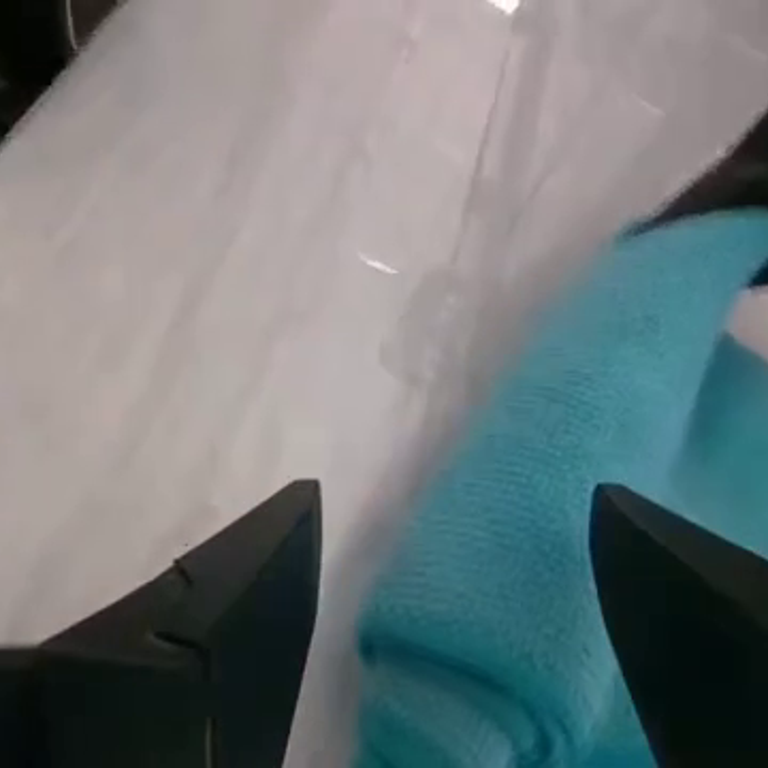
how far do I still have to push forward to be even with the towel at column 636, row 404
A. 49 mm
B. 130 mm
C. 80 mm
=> A
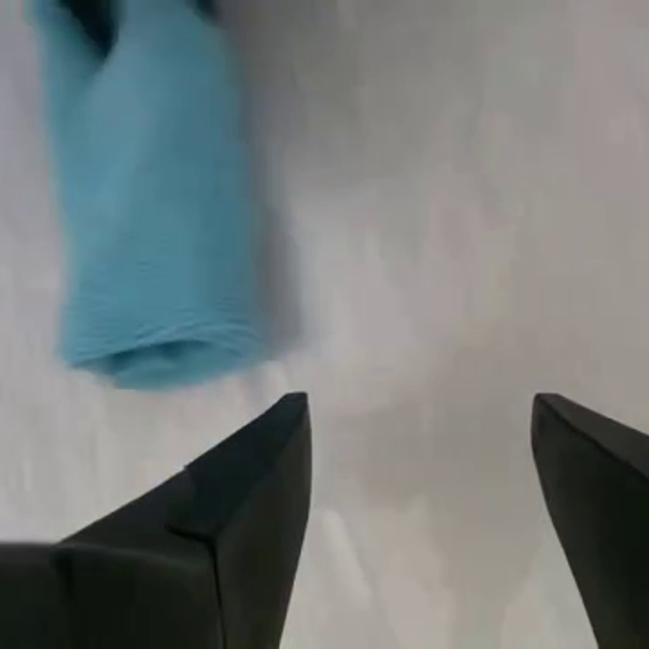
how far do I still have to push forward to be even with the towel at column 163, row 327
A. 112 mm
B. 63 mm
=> B
